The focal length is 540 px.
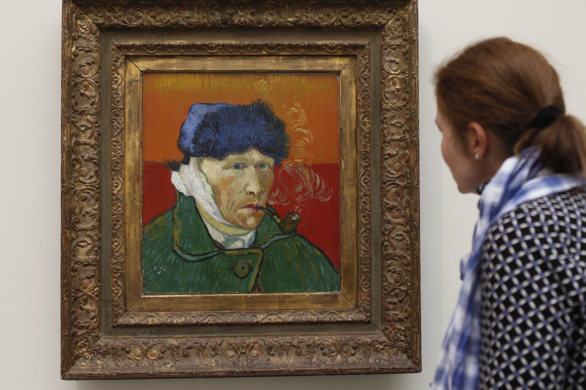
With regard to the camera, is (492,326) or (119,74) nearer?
(492,326)

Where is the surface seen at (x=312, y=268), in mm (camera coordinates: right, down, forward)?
(58, 219, 1604)

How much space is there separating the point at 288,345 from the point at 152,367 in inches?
15.3

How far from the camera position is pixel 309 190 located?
5.25ft

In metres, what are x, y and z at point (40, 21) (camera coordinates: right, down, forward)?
(-0.77, -0.53, 1.62)

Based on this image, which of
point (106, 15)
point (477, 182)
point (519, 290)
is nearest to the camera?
point (519, 290)

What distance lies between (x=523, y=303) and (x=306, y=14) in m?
1.08

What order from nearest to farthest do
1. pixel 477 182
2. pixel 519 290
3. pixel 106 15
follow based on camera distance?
pixel 519 290 < pixel 477 182 < pixel 106 15

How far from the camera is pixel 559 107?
0.86 metres

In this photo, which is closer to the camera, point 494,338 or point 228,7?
point 494,338

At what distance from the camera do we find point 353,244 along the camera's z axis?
1598mm

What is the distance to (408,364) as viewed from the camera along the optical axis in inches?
61.5

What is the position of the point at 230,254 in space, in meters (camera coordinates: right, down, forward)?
(-0.18, 0.18, 1.60)

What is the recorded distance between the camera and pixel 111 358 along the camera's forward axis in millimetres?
1561

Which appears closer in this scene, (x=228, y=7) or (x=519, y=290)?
(x=519, y=290)

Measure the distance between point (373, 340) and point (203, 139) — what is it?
2.54ft

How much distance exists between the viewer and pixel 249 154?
1593 mm

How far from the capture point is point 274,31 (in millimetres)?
1575

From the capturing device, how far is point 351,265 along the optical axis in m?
1.60

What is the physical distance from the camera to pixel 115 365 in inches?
61.3

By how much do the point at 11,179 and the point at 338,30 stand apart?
1077 millimetres

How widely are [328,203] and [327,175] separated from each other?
0.27 feet

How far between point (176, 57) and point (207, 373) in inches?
36.3
